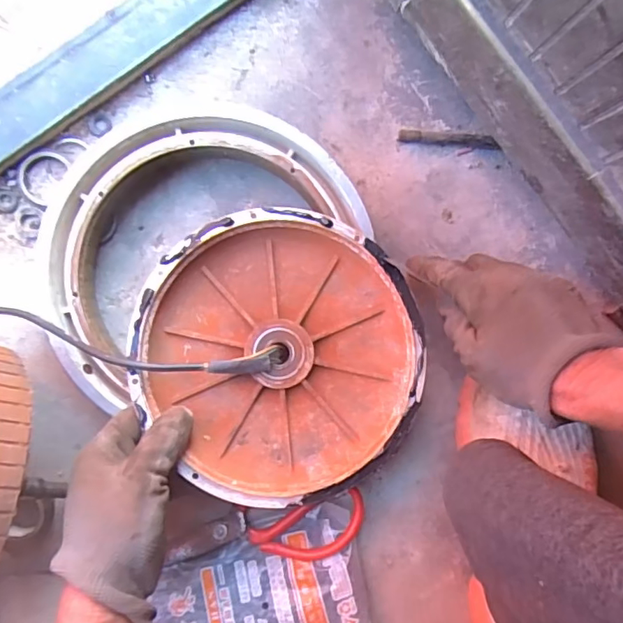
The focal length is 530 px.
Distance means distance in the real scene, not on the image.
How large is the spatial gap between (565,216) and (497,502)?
0.793 ft

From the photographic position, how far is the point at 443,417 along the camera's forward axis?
47.7 centimetres

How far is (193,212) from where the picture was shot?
17.79 inches

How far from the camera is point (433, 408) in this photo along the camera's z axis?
0.479m

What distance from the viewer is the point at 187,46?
436 millimetres

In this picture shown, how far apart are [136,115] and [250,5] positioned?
0.132 metres

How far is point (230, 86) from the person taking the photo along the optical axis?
1.457 ft

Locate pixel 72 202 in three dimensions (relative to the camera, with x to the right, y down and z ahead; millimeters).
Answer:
(-186, -85, 409)

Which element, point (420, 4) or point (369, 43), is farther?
point (369, 43)

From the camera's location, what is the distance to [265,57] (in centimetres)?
44.4

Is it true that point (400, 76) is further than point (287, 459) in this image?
Yes

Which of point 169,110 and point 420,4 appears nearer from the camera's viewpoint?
point 420,4

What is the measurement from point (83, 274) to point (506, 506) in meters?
0.344

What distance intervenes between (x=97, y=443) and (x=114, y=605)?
0.338ft

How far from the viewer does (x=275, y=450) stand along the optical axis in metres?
0.404

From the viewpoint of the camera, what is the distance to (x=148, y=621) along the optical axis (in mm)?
331

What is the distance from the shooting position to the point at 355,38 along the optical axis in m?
0.451

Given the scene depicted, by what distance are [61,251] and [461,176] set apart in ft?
1.119

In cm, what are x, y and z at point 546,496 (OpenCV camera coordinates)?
(12.9, 10.1, 28.9)

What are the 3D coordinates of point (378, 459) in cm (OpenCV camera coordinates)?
(4.9, 10.9, 38.8)

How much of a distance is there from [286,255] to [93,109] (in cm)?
20.2
